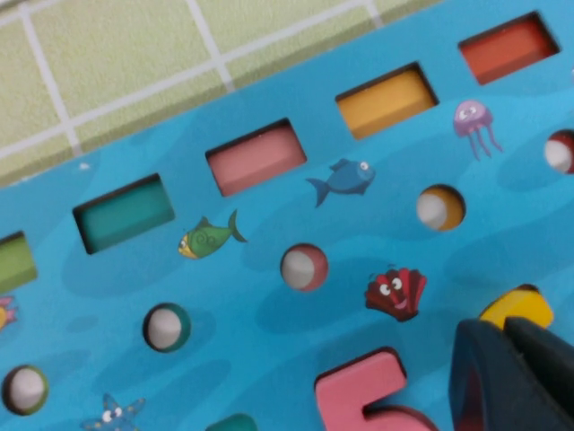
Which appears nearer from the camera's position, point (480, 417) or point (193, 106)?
point (480, 417)

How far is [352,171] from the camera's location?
0.153 meters

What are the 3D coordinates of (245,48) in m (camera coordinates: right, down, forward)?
(-0.014, -0.054, 0.171)

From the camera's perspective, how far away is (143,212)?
158mm

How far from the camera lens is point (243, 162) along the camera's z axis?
0.523ft

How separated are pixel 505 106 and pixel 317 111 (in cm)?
5.3

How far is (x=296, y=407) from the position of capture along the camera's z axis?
0.143 metres

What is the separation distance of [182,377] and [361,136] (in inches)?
3.31

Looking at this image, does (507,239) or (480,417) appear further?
(507,239)

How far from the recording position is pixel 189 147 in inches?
6.18

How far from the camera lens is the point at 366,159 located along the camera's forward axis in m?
0.154

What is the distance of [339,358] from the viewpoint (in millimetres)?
144

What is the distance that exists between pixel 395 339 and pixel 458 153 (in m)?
0.054

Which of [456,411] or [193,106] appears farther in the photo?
[193,106]

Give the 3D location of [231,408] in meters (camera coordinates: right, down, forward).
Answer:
(-0.015, 0.049, 0.144)

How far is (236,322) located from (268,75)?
7.2cm

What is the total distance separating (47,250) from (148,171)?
3.5 cm

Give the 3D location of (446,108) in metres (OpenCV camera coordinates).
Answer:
(0.044, -0.032, 0.155)

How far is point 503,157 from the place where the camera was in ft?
0.497

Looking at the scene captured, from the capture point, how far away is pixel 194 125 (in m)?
0.158
